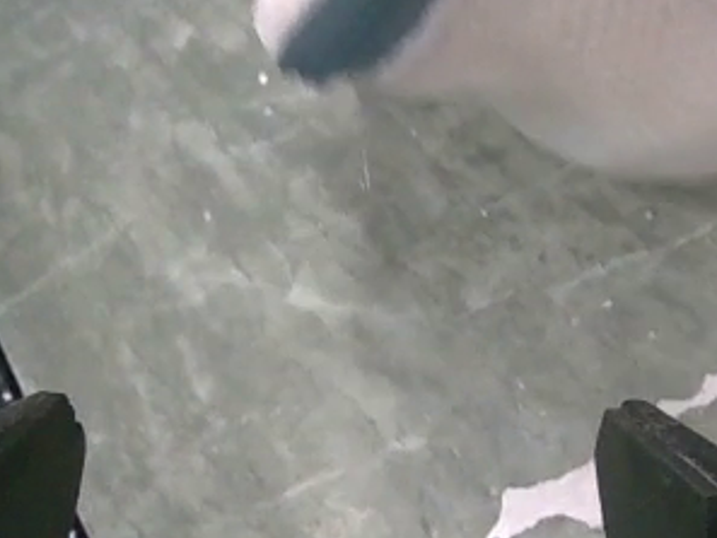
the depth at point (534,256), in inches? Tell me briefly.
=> Along the camera's viewing axis, point (534,256) is 10.8 inches out.
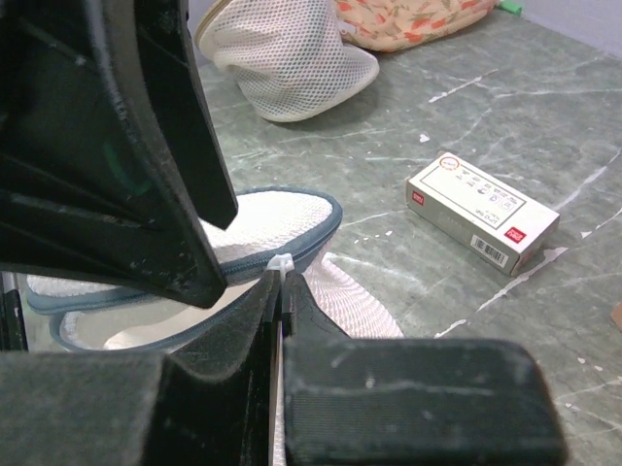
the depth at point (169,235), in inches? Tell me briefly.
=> Along the camera's viewing axis, point (169,235) is 4.9 inches out.
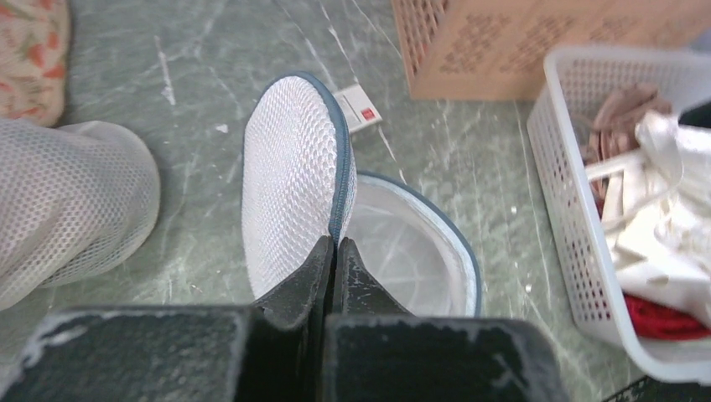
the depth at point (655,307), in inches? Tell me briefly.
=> Along the camera's viewing axis, point (655,307) is 14.6 inches out.
